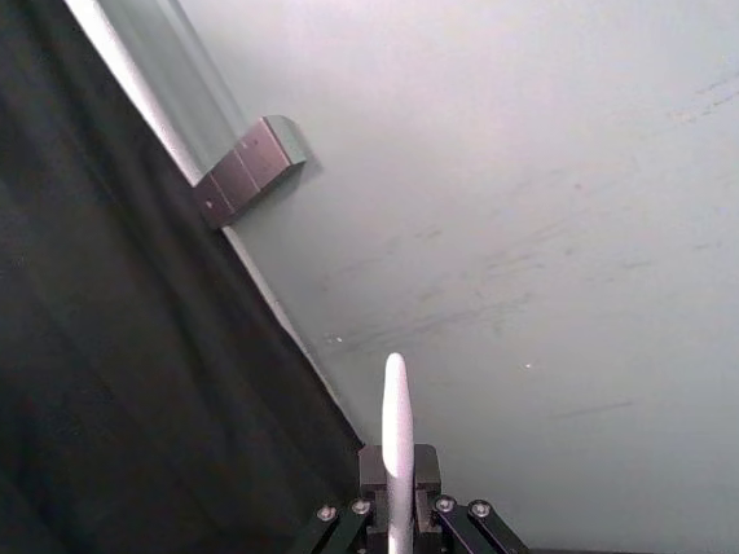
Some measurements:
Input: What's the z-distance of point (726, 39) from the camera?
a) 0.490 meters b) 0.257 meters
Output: a
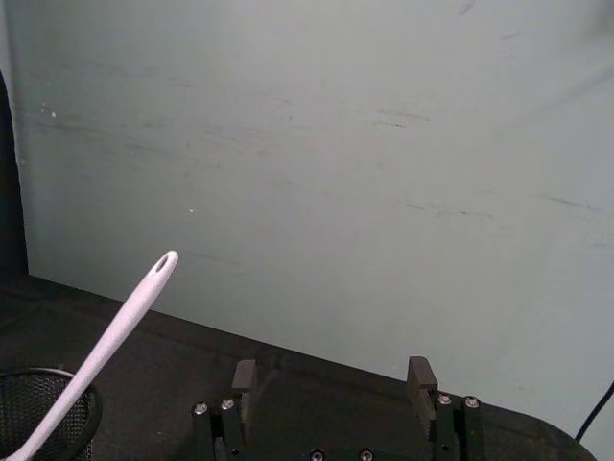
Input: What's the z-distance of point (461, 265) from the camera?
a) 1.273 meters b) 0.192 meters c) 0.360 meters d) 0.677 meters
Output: d
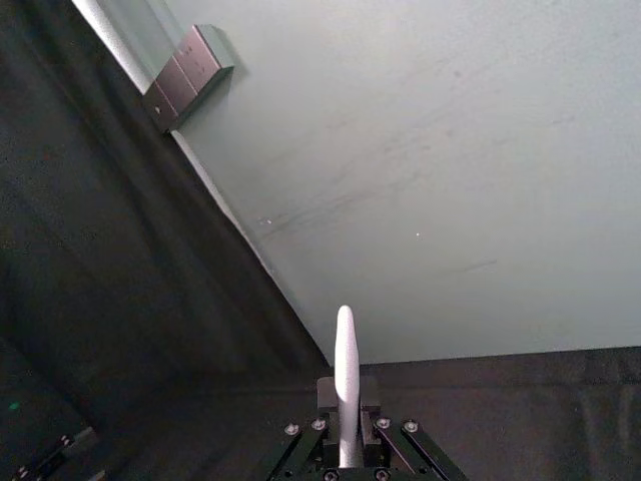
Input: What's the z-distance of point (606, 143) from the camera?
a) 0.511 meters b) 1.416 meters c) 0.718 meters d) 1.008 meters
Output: a
